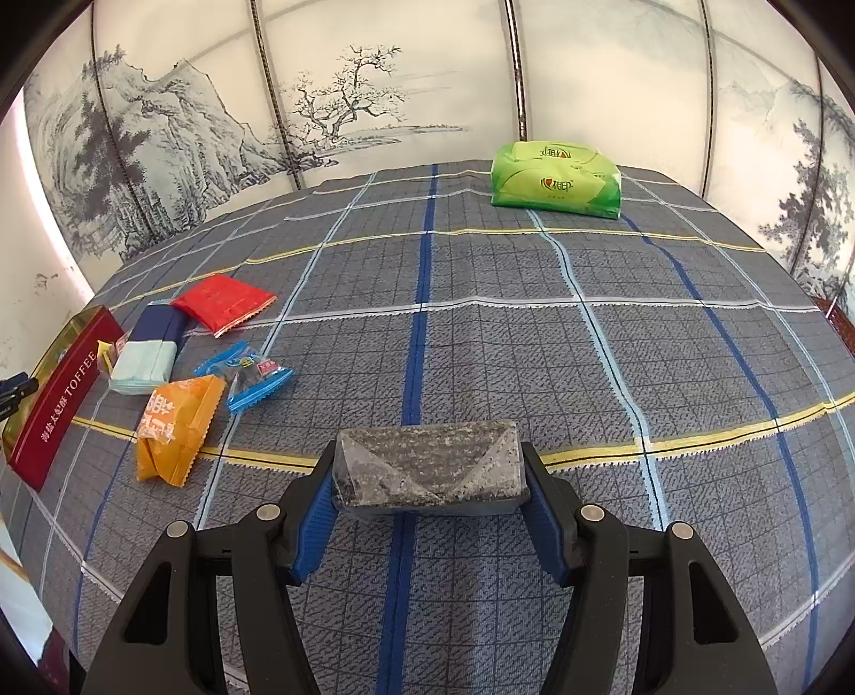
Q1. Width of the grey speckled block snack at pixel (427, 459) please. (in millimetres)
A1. about 29 millimetres

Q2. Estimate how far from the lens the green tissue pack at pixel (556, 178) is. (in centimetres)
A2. about 26.4 centimetres

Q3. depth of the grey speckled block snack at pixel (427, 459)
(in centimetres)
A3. about 9.9 centimetres

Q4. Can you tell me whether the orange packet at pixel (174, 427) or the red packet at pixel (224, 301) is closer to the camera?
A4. the orange packet

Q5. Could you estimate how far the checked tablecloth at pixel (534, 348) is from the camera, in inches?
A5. about 6.7 inches

